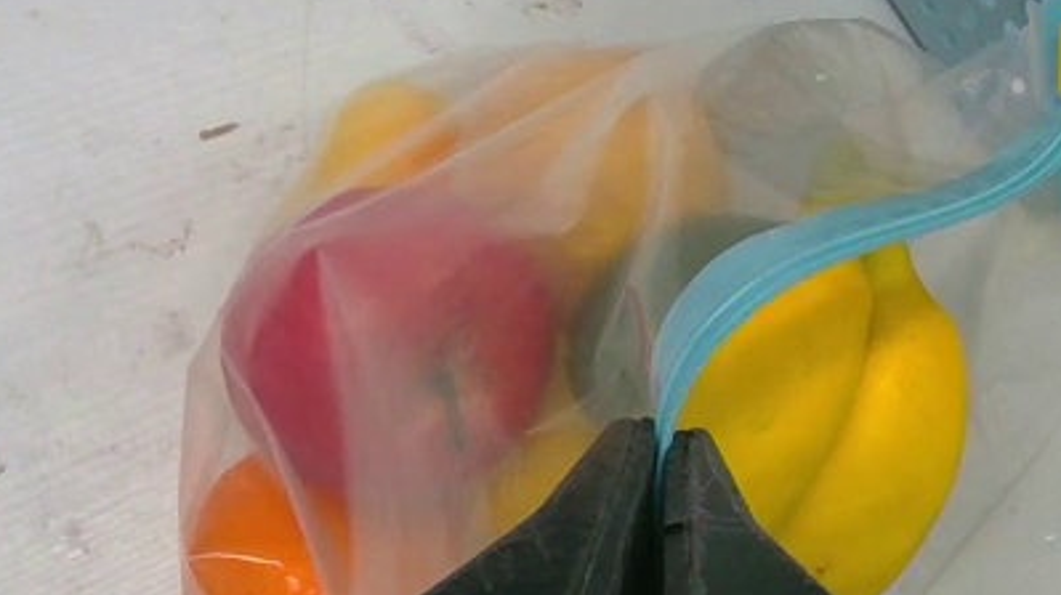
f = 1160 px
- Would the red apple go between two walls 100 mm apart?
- yep
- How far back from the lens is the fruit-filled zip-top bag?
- about 260 mm
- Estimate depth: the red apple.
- about 254 mm
